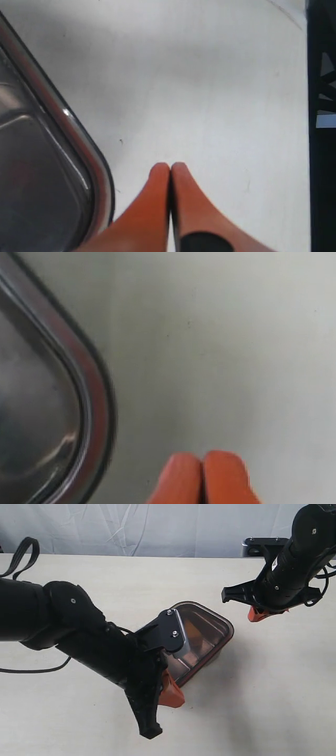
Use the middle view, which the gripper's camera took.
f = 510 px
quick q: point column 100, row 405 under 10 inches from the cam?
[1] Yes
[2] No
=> 1
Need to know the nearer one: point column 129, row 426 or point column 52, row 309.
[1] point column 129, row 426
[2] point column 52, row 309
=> 2
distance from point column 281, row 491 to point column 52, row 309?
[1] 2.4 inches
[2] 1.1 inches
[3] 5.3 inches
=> 3
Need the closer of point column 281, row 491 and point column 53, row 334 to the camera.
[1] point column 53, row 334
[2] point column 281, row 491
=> 1
